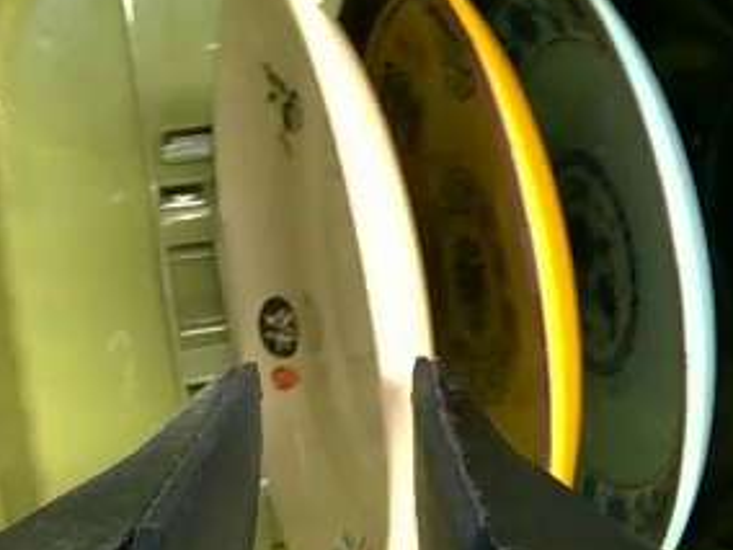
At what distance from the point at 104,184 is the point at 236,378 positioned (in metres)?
0.170

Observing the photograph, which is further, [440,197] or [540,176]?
[440,197]

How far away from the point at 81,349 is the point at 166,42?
0.304 ft

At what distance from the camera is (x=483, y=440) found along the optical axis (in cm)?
11.1

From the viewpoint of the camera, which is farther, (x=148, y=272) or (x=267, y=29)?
(x=148, y=272)

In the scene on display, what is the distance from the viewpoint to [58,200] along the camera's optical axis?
0.291 metres

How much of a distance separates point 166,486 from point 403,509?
7.8cm

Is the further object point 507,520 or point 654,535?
point 654,535

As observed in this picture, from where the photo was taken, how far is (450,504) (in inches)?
3.72

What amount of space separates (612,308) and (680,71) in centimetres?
5.4

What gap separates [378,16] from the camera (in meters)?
0.222

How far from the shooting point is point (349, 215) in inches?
6.64

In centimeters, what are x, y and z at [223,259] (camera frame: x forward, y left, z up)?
(29.2, 4.1, 0.4)

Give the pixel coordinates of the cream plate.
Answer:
(303,194)

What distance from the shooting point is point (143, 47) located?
11.69 inches

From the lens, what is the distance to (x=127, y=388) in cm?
29.7

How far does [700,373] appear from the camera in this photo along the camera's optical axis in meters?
0.173

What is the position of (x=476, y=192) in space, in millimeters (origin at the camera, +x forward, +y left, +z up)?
(198, -21, 16)
